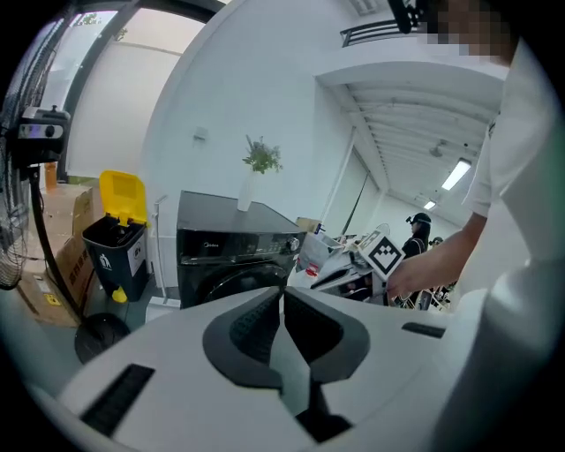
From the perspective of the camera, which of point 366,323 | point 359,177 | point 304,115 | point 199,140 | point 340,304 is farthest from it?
point 359,177

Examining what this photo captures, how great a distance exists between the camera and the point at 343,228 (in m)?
3.482

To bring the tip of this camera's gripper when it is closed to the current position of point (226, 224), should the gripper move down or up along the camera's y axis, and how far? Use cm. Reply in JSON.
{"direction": "up", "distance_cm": 5.7}

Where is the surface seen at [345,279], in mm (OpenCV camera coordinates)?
(124, 105, 235)

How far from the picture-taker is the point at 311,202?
1.927 metres

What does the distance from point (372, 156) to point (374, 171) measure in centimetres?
78.4

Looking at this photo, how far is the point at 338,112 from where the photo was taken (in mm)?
1463

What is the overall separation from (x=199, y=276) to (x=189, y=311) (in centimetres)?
45.2

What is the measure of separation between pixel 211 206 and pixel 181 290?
0.385 meters

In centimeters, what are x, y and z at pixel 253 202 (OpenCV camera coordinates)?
(-20.5, -16.7, 94.5)

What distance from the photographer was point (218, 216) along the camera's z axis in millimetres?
500

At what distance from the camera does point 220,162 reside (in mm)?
933

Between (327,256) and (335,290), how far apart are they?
1.583 m

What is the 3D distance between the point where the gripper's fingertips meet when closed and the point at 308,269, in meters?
1.156

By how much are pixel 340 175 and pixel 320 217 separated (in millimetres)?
804

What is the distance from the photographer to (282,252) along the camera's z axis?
62.9 cm

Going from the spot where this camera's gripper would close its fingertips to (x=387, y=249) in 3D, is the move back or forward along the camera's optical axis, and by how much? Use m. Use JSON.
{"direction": "forward", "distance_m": 0.096}

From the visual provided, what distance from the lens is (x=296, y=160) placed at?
1.408 m

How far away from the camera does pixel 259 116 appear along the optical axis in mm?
939

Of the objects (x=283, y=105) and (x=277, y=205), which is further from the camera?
(x=277, y=205)

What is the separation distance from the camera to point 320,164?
169.1 cm

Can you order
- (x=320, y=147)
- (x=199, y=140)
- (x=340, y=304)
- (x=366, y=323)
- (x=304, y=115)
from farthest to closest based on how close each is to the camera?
1. (x=320, y=147)
2. (x=304, y=115)
3. (x=199, y=140)
4. (x=340, y=304)
5. (x=366, y=323)

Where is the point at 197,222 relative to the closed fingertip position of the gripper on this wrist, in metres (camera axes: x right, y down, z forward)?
(-0.290, -0.065, 0.290)

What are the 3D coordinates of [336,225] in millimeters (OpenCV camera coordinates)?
(1311, -1, 3062)

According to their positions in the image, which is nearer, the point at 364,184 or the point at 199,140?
the point at 199,140

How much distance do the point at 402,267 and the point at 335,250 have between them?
1.641m

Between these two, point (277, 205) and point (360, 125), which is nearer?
point (277, 205)
